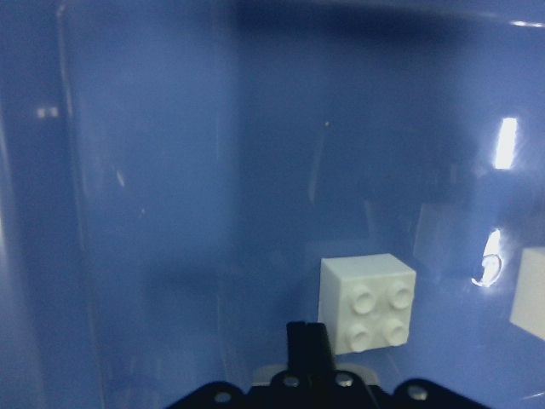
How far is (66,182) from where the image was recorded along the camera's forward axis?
5.00 inches

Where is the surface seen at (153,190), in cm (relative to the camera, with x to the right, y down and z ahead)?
(-4.2, -0.5, 13.7)

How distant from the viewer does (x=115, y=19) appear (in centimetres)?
12.0

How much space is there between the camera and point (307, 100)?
0.470 ft

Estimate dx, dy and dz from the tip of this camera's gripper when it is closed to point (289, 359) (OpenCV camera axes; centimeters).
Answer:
(-0.8, -0.7, -3.1)

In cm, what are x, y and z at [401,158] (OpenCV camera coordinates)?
(5.1, -1.9, 16.0)

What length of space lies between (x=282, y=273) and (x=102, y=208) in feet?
0.23

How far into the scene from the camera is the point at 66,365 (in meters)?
0.14

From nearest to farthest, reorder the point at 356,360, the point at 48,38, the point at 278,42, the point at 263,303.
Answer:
the point at 48,38 < the point at 278,42 < the point at 263,303 < the point at 356,360

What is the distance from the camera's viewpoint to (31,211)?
0.13m

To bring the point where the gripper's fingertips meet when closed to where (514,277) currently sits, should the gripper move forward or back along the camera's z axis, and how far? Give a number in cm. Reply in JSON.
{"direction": "forward", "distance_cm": 3.4}

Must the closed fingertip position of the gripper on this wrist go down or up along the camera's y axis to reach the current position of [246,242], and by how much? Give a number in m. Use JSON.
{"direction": "up", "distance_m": 0.044}

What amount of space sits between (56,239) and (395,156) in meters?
0.13

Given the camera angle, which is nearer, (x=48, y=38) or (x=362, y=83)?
(x=48, y=38)

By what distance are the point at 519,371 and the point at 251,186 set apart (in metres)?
0.19

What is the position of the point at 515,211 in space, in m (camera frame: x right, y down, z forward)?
(0.112, 0.003, 0.184)

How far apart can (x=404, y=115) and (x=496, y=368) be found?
14.9 cm

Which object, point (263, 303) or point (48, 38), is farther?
point (263, 303)

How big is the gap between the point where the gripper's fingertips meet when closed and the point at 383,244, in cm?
5.4

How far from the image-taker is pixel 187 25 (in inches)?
4.97

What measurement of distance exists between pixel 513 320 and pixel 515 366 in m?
0.03

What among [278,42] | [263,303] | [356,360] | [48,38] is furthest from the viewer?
[356,360]

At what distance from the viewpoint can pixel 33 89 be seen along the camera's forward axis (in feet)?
0.38

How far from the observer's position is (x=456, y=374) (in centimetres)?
20.2

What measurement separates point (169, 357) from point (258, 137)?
92 mm

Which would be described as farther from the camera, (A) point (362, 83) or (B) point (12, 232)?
(A) point (362, 83)

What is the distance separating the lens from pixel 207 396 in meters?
0.10
